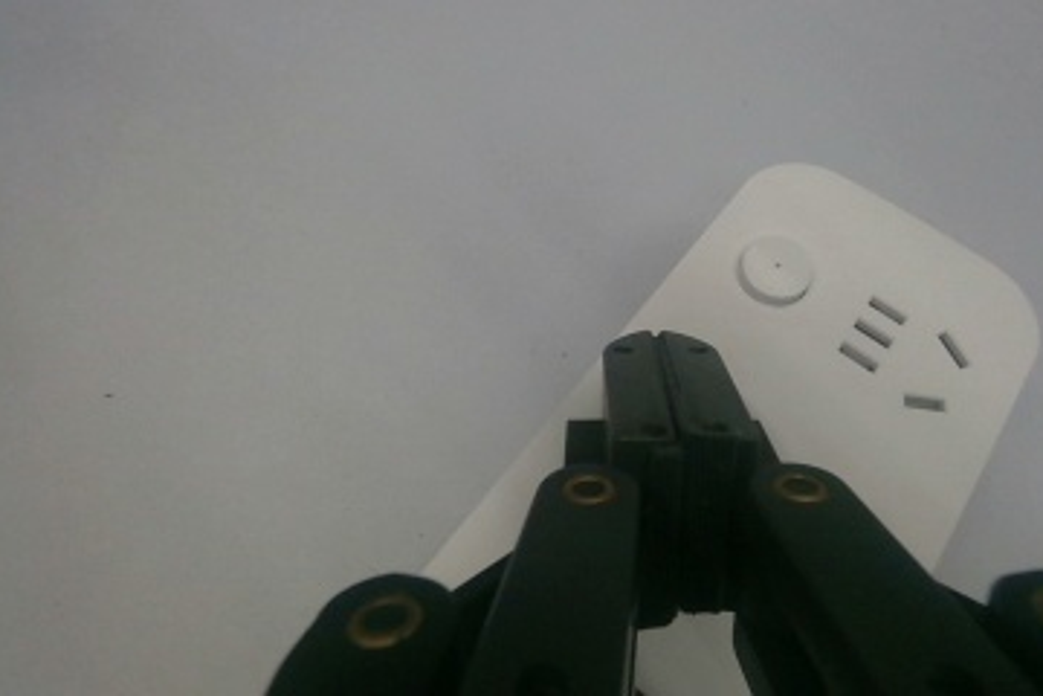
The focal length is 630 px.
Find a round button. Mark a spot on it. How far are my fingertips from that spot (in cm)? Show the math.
Where the fingertips would meet: pixel (634, 384), depth ≈ 11.2 cm
Round button: pixel (775, 271), depth ≈ 12.5 cm
Forward = object depth - fingertip depth = 12.5 - 11.2 = 1.3 cm
Right of the fingertips ≈ 2.9 cm
Down from the fingertips ≈ -2.2 cm
Total distance = sqrt(forward^2 + right^2 + down^2) = sqrt(1.3^2 + 2.9^2 + (-2.2)^2) = 3.9 cm
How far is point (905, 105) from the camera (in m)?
0.192
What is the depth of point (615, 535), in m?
0.060
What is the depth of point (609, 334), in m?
0.155
